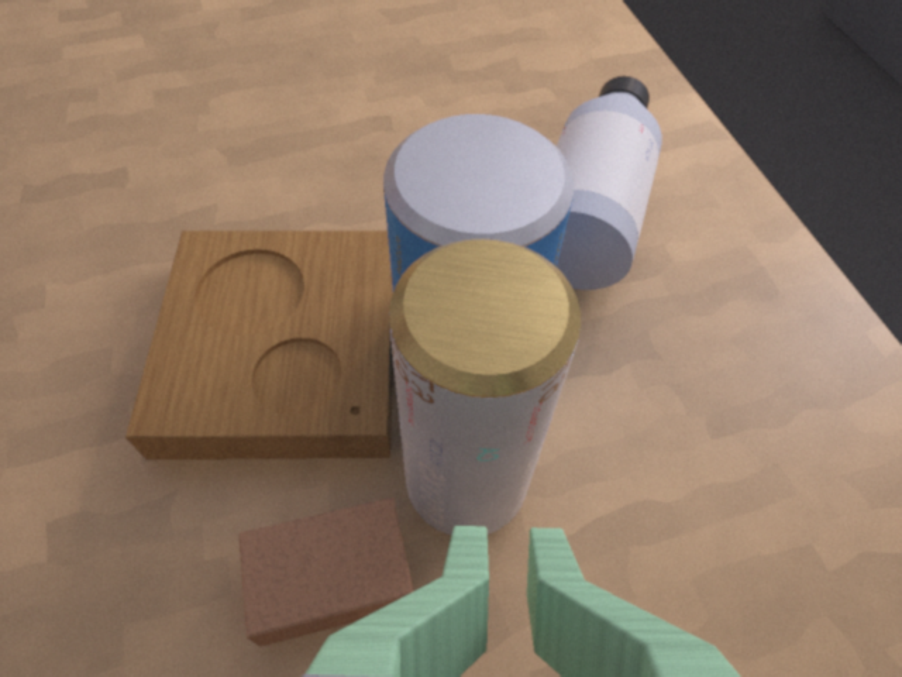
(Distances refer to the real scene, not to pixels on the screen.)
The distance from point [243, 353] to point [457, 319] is 15.4 centimetres.
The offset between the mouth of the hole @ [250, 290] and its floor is 0.4 centimetres.
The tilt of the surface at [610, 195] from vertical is 73 deg.
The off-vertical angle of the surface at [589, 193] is 87 deg.
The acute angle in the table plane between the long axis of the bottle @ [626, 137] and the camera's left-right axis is 71 deg.
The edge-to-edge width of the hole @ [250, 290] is 5.2 centimetres.
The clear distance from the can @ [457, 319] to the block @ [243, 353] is 0.9 centimetres.
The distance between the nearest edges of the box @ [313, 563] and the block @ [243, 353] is 2.6 centimetres.
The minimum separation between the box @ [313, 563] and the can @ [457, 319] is 0.8 centimetres.
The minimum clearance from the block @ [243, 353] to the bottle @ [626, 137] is 6.5 centimetres.
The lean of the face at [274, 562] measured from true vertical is 90 deg.
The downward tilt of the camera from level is 57 deg.
